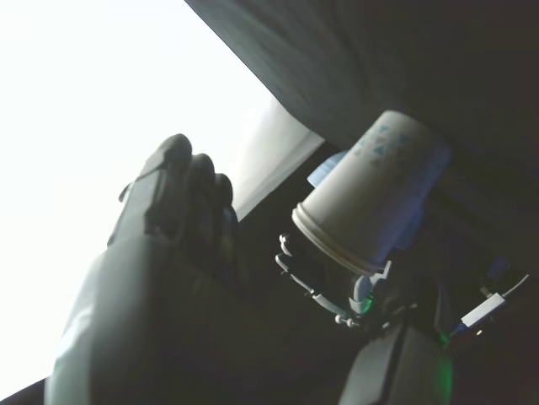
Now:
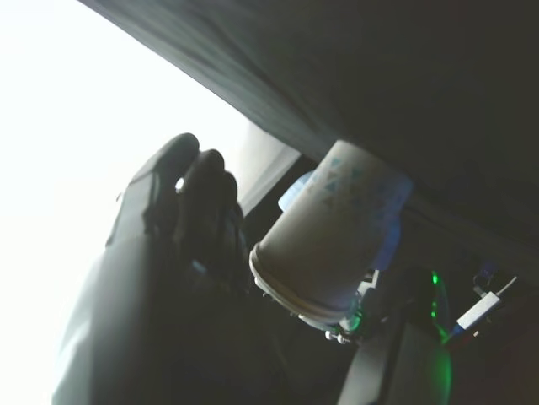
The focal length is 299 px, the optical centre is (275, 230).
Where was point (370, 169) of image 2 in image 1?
[417, 136]
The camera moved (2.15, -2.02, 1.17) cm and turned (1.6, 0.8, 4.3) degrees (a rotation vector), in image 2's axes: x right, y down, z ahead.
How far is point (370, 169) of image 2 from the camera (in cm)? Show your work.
Same point in image 1: (417, 136)
Lens distortion: too large to triangulate
Depth by eye ≈ 13.4 cm
